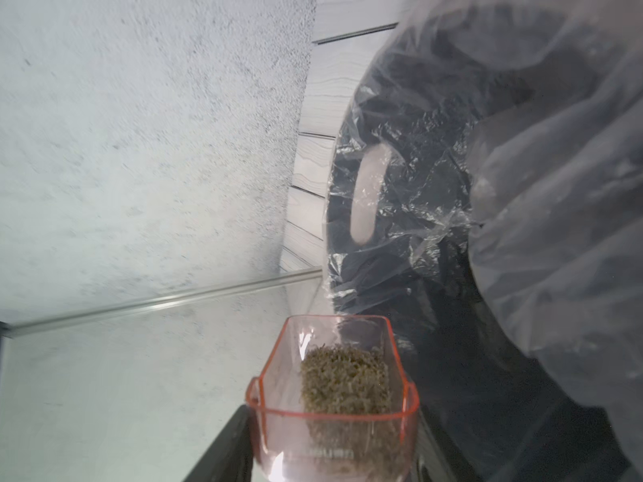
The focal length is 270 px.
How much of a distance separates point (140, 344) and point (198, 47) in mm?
630

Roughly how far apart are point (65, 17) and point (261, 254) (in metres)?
0.56

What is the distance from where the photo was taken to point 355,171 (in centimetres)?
25.8

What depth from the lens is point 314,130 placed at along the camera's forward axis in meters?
0.54

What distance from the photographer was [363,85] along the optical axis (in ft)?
0.67

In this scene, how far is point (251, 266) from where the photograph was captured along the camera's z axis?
0.83 meters

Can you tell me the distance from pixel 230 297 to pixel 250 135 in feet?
1.30

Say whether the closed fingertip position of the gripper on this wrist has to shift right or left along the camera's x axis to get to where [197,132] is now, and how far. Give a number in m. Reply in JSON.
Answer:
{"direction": "left", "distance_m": 0.260}

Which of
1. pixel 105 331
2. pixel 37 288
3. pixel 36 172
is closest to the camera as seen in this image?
pixel 36 172

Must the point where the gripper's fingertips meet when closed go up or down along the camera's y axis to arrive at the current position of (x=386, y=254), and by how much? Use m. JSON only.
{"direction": "up", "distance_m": 0.042}

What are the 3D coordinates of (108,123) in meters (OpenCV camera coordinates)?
(-0.404, -0.208, 0.549)

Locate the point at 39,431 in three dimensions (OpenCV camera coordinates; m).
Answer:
(-0.573, 0.361, 0.560)

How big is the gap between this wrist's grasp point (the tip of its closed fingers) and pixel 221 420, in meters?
0.53

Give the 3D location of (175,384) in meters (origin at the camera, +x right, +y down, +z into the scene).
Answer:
(-0.313, 0.289, 0.582)

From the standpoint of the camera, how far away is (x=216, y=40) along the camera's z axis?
0.49 m

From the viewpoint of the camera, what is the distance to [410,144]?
228mm

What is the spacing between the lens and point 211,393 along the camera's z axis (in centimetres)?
55.4

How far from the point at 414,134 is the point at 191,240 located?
0.69m

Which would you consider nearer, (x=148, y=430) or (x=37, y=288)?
(x=148, y=430)

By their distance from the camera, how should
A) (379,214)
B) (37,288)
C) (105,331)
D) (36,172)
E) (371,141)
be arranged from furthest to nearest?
(105,331), (37,288), (36,172), (379,214), (371,141)

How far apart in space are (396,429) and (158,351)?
740mm

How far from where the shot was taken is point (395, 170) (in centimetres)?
24.7

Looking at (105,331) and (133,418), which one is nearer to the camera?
(133,418)

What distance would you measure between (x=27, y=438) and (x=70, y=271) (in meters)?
0.32

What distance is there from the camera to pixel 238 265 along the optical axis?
825 millimetres

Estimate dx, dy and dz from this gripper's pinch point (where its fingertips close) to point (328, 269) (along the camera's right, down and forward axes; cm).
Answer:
(0.3, -2.7, 19.3)
